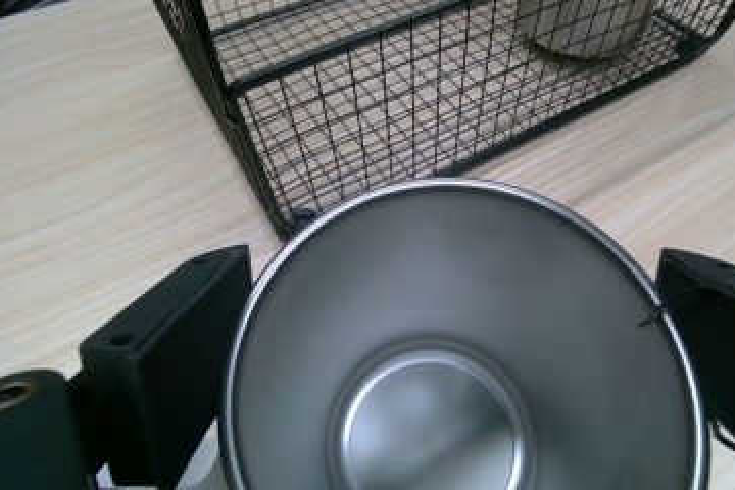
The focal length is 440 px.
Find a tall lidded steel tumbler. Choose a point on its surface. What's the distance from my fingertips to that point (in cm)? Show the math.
Where the fingertips would meet: at (452, 274), depth ≈ 11.4 cm
Tall lidded steel tumbler: at (582, 27), depth ≈ 27.4 cm
Forward = object depth − fingertip depth = 27.4 − 11.4 = 16.0 cm
Right of the fingertips ≈ 9.5 cm
Down from the fingertips ≈ -14.3 cm
Straight-line distance = √(forward² + right² + down²) = √(16.0² + 9.5² + (-14.3)²) = 23.5 cm
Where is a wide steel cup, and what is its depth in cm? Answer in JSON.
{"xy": [462, 358], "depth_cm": 12.3}
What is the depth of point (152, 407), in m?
0.06
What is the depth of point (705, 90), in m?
0.29
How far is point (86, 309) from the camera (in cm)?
20.8
